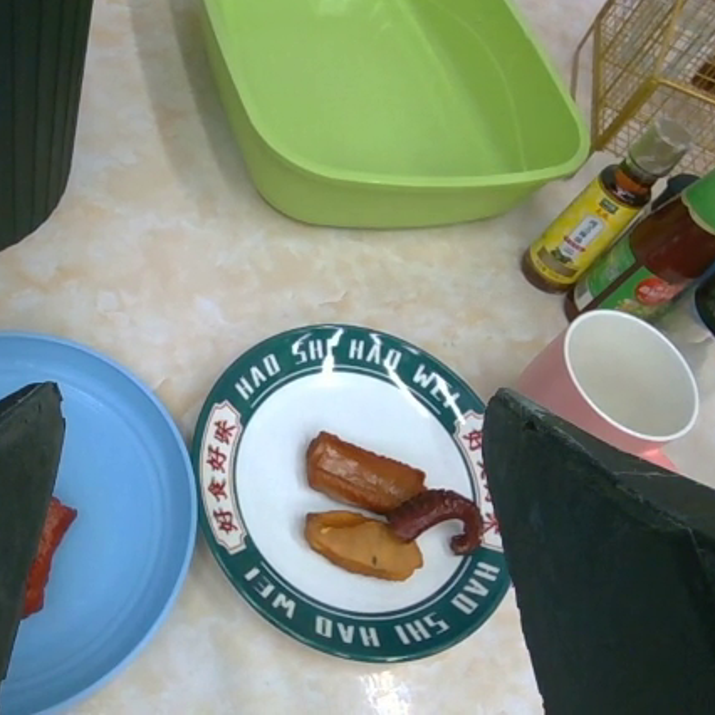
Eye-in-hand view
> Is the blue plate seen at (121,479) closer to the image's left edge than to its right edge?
yes
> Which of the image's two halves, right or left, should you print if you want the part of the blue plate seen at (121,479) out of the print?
right
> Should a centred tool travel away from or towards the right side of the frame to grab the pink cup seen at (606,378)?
towards
